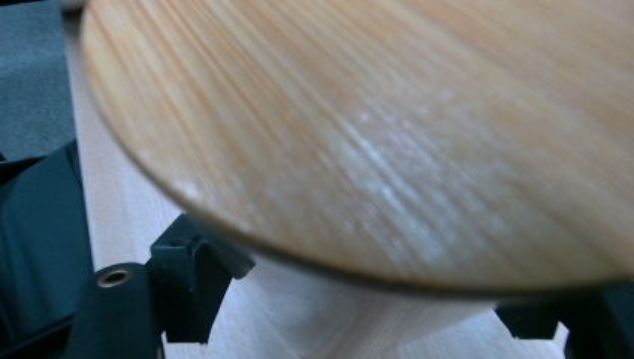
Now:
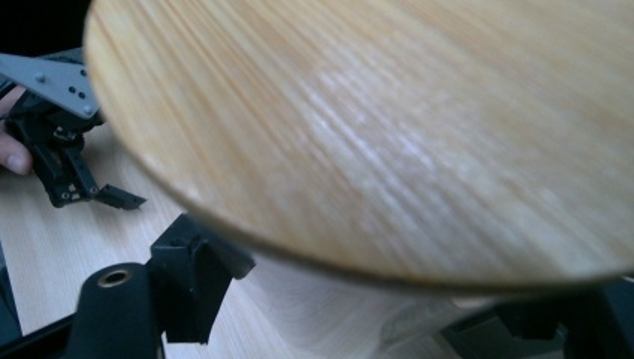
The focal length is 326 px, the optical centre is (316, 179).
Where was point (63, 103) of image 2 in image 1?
out of view
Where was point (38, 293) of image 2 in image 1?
[106, 147]
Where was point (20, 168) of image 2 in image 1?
out of view
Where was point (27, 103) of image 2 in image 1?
out of view
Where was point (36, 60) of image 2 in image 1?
out of view
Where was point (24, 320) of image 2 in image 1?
[88, 174]
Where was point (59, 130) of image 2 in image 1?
out of view
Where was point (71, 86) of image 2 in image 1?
out of view
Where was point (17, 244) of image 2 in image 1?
[88, 92]
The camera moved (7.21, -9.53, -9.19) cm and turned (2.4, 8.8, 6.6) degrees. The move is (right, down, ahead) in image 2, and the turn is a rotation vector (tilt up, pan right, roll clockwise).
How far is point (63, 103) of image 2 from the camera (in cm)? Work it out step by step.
Same point in image 1: out of view, so can't triangulate
Estimated depth ≈ 25.2 cm
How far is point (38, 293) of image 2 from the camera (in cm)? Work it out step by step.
Same point in image 1: (106, 147)
Lens distortion: small
With the camera's turn undone = (106, 147) rotated by (-2.4, -8.8, -6.6) degrees = (25, 188)
Parallax in y = 188 - 293 = -105 px
Pixels from centre = 188 - 179 = 9 px
Depth = (focal length × move down - pixels from centre × move ahead) / parallax = (326 × (-9.53) - 9 × (-9.19)) / (-105) = (-3106.78 - (-82.71)) / (-105) = -3024.07 / (-105) = 28.8 cm
